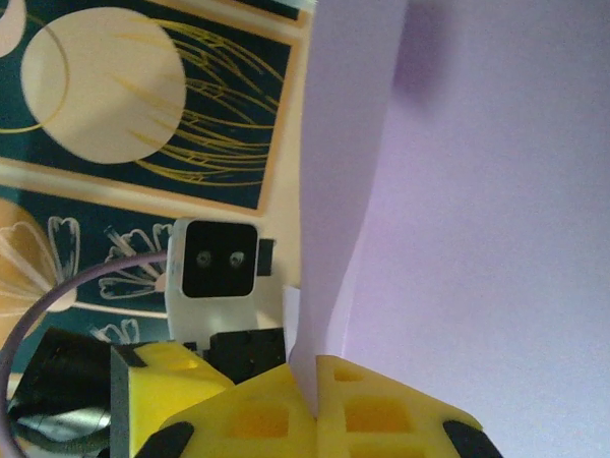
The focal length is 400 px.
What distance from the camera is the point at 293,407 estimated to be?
0.227ft

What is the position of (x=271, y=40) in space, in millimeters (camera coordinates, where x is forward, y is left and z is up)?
(719, 59, 339)

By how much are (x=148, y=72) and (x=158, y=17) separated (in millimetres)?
93

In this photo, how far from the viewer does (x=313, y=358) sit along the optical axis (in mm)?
78

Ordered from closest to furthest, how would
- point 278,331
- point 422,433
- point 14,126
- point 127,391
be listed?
point 422,433 < point 127,391 < point 278,331 < point 14,126

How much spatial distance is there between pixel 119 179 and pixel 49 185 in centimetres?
10.9

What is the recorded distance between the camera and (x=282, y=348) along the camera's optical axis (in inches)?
8.61

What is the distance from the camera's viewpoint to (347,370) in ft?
0.269

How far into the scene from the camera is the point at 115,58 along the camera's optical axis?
2.177 ft

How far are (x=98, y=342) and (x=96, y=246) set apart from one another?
1.614ft

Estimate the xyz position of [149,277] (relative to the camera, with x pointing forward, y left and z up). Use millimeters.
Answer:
(698, 270, -84)

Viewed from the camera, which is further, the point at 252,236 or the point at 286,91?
the point at 286,91

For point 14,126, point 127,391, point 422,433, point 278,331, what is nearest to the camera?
point 422,433

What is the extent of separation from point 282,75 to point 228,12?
0.139 meters

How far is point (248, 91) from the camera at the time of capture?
71.7cm

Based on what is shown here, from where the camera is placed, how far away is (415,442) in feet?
0.191

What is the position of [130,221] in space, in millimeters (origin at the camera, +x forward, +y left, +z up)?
(689, 300, 13)

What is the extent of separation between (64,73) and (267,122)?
33.9 cm

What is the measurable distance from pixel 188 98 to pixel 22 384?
1.882 feet

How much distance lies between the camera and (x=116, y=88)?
66.8 centimetres

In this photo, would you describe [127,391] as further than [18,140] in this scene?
No

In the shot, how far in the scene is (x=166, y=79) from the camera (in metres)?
0.685

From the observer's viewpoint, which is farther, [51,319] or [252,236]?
[51,319]
